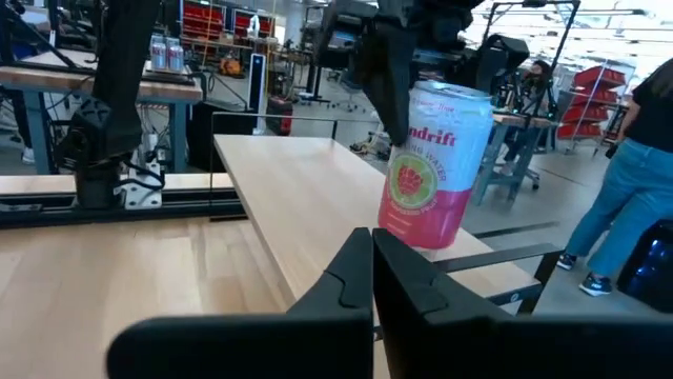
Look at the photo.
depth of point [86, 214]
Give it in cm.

48.5 centimetres.

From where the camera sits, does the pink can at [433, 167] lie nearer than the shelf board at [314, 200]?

Yes.

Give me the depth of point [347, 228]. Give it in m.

0.299 metres.

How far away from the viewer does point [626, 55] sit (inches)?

152.3 inches.

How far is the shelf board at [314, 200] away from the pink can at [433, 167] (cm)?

14.1 centimetres.

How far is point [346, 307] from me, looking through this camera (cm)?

6.1 centimetres.

